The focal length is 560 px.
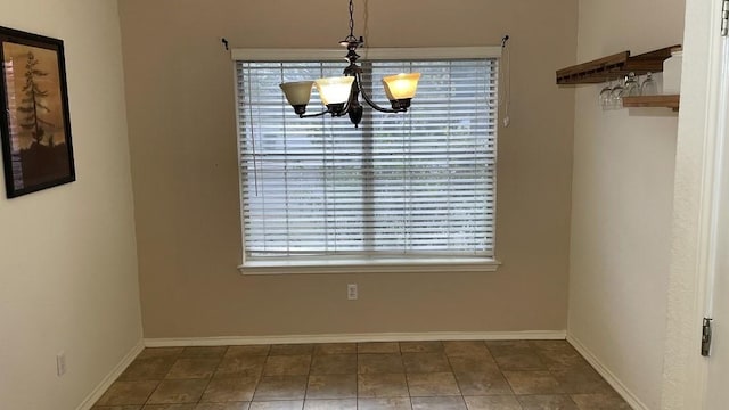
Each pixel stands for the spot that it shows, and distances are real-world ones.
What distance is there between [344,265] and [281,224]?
1.76 ft

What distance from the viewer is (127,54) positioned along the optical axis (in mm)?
3795

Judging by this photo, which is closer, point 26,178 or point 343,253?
point 26,178

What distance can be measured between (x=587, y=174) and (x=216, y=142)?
2.52 m

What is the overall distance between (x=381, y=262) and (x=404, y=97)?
6.18ft

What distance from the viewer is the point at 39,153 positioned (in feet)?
9.06

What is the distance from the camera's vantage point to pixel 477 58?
3854 mm

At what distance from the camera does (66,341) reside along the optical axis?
304cm

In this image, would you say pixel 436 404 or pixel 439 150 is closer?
pixel 436 404

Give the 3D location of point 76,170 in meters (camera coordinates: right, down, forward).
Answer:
(-1.62, -0.20, 3.17)

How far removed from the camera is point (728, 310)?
138 centimetres

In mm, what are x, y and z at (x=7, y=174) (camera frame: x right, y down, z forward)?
(-1584, -134, 2498)

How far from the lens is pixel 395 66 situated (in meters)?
3.89

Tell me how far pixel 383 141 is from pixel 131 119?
68.4 inches

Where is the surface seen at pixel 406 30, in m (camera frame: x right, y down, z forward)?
(0.28, -1.19, 3.83)

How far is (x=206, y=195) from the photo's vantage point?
3.95 metres

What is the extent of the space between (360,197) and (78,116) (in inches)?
73.0

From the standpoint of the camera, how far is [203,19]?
379 cm

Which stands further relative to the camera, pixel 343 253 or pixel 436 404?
pixel 343 253

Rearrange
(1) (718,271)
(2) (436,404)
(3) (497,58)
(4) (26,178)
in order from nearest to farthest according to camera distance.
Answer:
(1) (718,271) → (4) (26,178) → (2) (436,404) → (3) (497,58)

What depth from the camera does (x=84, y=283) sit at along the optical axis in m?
3.24

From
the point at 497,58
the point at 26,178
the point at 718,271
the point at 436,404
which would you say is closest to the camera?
the point at 718,271

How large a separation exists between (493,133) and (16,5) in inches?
114
